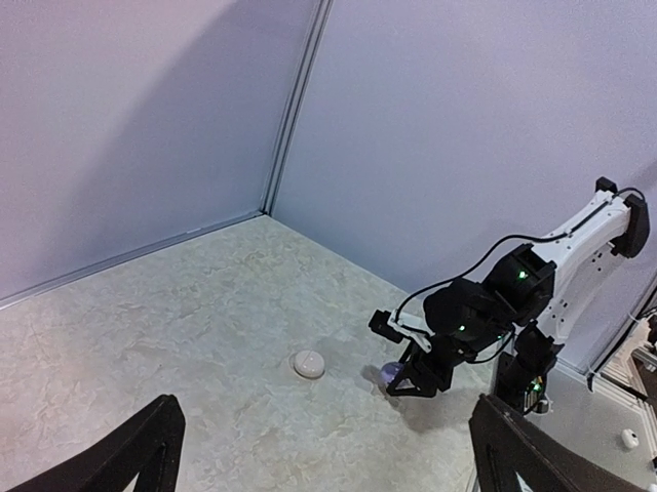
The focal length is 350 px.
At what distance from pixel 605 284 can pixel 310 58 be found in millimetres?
929

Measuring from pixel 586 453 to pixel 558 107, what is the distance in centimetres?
71.1

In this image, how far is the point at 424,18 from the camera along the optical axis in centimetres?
68.4

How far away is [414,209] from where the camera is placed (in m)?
0.825

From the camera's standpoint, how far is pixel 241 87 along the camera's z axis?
724 mm

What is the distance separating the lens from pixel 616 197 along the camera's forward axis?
392 mm

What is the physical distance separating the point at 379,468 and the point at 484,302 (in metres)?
0.256

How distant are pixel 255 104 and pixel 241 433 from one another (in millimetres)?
705

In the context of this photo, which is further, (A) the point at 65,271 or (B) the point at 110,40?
(A) the point at 65,271

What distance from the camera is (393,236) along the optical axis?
0.869 metres

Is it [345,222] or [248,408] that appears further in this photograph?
[345,222]

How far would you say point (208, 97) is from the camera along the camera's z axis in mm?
657

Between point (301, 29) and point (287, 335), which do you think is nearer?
point (287, 335)

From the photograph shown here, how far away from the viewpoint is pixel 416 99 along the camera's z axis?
2.464 feet

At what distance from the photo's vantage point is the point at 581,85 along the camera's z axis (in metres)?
0.554

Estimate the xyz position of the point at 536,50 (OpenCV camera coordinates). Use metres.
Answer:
(0.455, -0.412, 0.583)

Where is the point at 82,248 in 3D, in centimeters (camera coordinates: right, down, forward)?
(-45.0, 1.3, 54.2)

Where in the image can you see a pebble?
[309, 363]

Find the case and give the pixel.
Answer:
[390,374]
